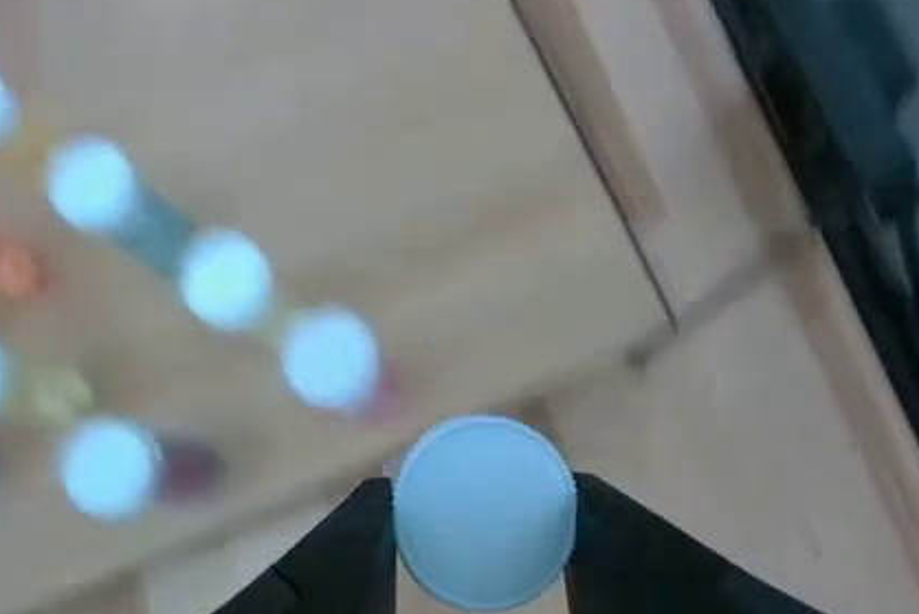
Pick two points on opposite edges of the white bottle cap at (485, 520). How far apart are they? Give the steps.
Physical span ≈ 2.6 cm
Endpoints: (485, 417), (485, 610)
Apparent span = 610 - 417 = 193 px
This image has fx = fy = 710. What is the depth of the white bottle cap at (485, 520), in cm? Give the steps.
Distance from the camera = focal length × physical span / apparent span = 710 × 2.6 / 193 = 9.6 cm
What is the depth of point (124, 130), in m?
0.278
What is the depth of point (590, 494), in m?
0.098
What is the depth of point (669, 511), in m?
0.282
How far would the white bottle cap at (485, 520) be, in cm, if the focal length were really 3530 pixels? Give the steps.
Distance from the camera = focal length × physical span / apparent span = 3530 × 2.6 / 193 = 47.6 cm
